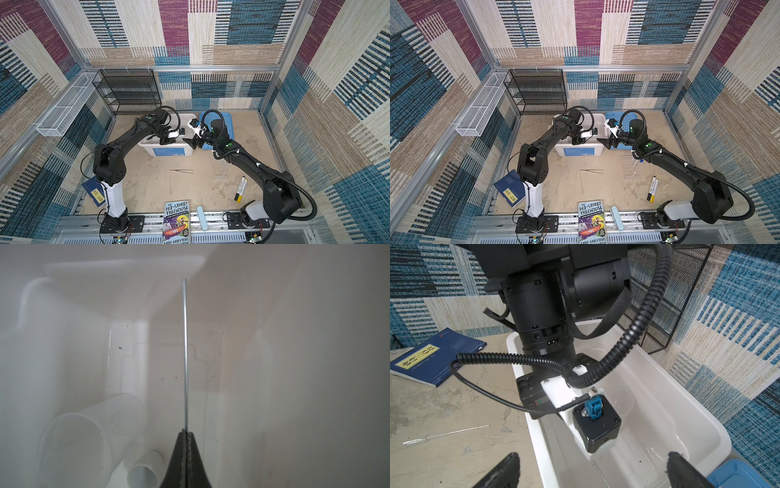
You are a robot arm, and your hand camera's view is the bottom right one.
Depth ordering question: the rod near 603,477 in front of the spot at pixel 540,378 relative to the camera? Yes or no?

no

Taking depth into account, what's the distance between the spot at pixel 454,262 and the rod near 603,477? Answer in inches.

26.1 inches

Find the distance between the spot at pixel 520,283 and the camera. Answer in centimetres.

15.3 centimetres

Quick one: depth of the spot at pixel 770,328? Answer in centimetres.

31.3 centimetres

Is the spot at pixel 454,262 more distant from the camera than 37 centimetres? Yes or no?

yes

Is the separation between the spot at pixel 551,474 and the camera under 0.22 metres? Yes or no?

yes

